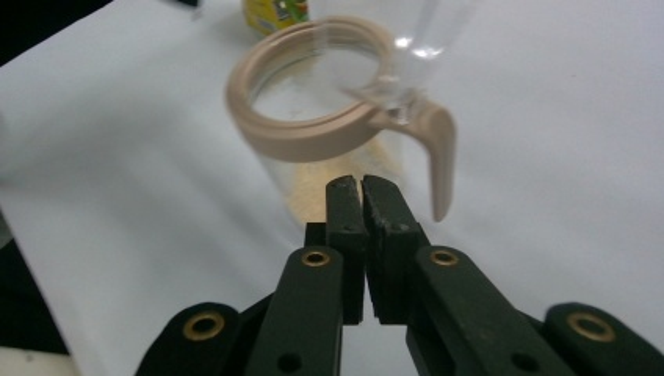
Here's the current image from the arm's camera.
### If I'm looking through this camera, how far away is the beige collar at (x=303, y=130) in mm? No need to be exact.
132 millimetres

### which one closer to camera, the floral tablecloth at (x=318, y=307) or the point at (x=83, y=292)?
I can't tell, because I don't see any floral tablecloth.

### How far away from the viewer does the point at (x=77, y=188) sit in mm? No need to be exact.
286 millimetres

